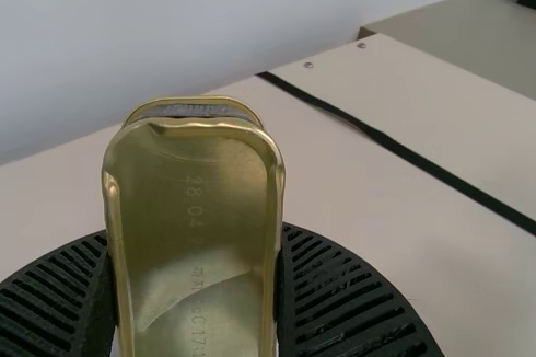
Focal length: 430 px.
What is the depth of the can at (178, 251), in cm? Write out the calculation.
Physical size ≈ 4.5 cm
Edges: (108, 251), (278, 251)
Apparent size = 278 - 108 = 170 px
Depth = focal length · physical size / apparent size = 430 · 4.5 / 170 = 11.4 cm
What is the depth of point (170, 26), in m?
0.52
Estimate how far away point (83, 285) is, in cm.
10.5
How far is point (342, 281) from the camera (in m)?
0.10
